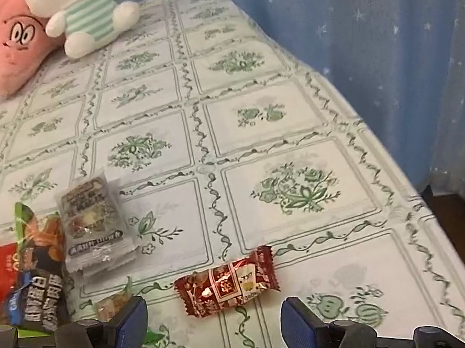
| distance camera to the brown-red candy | 19.2 centimetres |
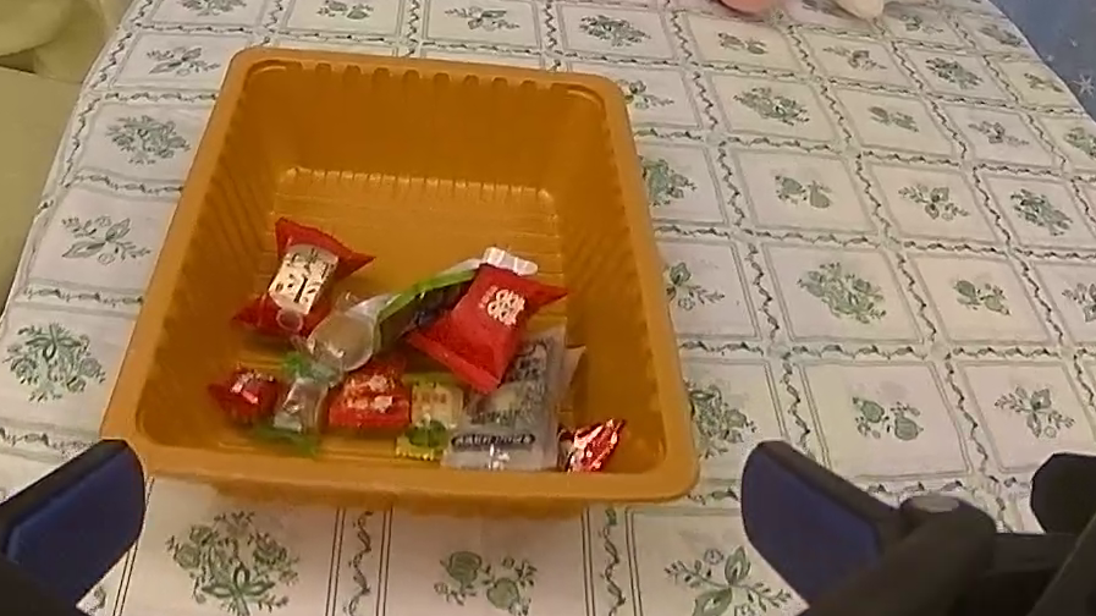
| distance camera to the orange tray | 45.0 centimetres |
